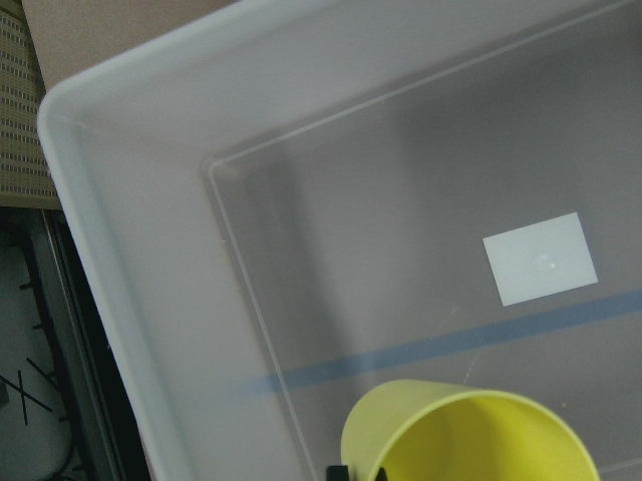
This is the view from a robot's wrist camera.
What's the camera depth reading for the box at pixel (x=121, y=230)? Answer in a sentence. The estimated depth of the box at pixel (x=121, y=230) from the camera is 176 millimeters.
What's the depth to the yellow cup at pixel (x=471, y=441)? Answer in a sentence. The picture puts the yellow cup at pixel (x=471, y=441) at a depth of 221 millimeters.
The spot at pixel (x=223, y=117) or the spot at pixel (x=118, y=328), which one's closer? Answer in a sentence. Weighing the spot at pixel (x=118, y=328) against the spot at pixel (x=223, y=117) for camera distance, the nearer is the spot at pixel (x=118, y=328).
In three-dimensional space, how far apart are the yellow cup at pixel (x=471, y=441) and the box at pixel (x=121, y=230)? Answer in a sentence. The direct distance between the yellow cup at pixel (x=471, y=441) and the box at pixel (x=121, y=230) works out to 183 millimeters.
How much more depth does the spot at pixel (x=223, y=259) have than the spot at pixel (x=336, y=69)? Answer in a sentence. The extra depth of the spot at pixel (x=223, y=259) over the spot at pixel (x=336, y=69) is 35 millimeters.
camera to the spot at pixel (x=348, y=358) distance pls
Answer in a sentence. Seen from the camera, the spot at pixel (x=348, y=358) lies at a depth of 241 millimeters.
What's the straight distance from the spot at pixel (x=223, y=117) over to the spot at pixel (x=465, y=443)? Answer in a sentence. distance from the spot at pixel (x=223, y=117) to the spot at pixel (x=465, y=443) is roughly 193 millimeters
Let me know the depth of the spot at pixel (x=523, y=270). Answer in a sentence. The camera depth at the spot at pixel (x=523, y=270) is 226 millimeters.
